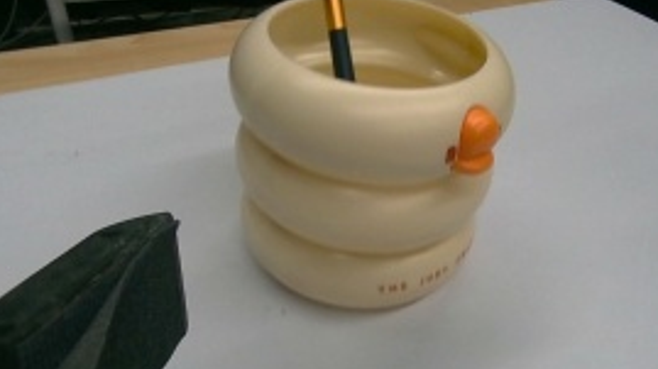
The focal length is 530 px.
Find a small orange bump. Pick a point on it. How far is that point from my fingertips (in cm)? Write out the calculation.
Where the fingertips would meet: pixel (432, 243), depth ≈ 11.4 cm
Small orange bump: pixel (483, 128), depth ≈ 16.4 cm
Forward = object depth − fingertip depth = 16.4 − 11.4 = 5.0 cm
Right of the fingertips ≈ 2.0 cm
Down from the fingertips ≈ -3.2 cm
Straight-line distance = √(forward² + right² + down²) = √(5.0² + 2.0² + (-3.2)²) = 6.3 cm
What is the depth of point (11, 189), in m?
0.24
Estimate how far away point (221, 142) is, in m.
0.29
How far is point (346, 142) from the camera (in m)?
0.16
